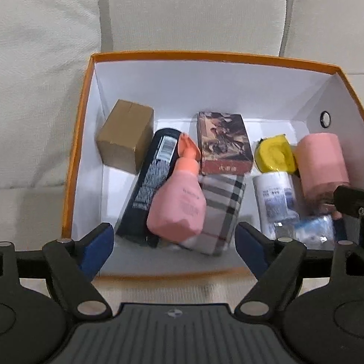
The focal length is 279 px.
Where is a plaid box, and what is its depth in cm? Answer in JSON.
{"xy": [218, 210], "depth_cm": 28.1}
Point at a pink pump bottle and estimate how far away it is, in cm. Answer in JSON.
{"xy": [179, 203], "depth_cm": 24.3}
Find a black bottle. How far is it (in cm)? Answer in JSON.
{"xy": [152, 181], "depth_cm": 28.6}
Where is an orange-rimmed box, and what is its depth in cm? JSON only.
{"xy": [76, 151], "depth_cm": 20.9}
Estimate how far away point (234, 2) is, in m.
0.410
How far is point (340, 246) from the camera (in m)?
0.084
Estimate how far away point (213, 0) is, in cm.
40.5
